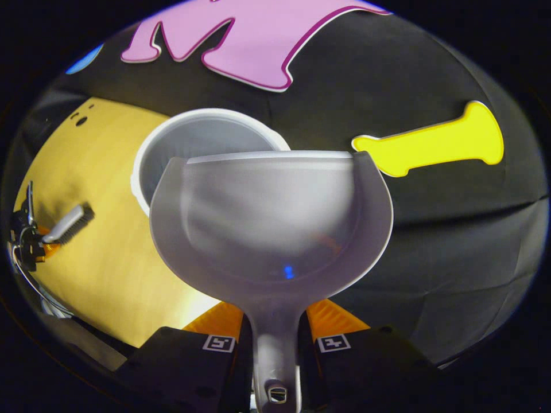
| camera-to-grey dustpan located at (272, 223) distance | 16.9cm |
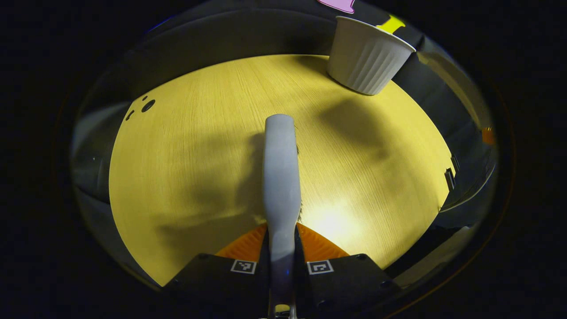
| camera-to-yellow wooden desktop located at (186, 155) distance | 16.5cm |
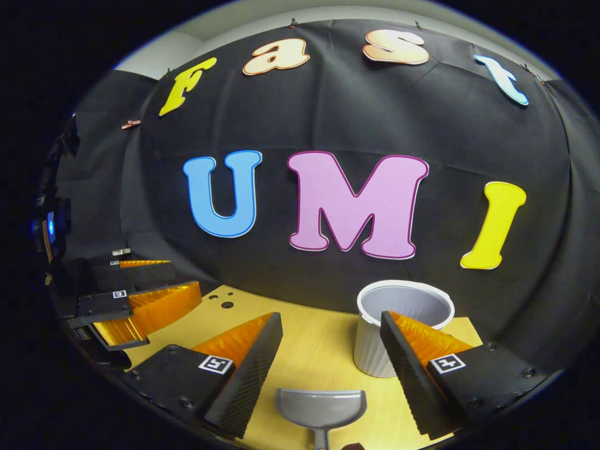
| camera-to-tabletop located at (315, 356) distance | 46.3cm |
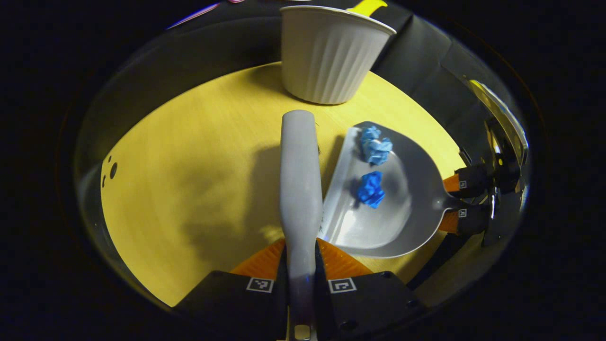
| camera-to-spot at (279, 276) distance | 7.0cm |
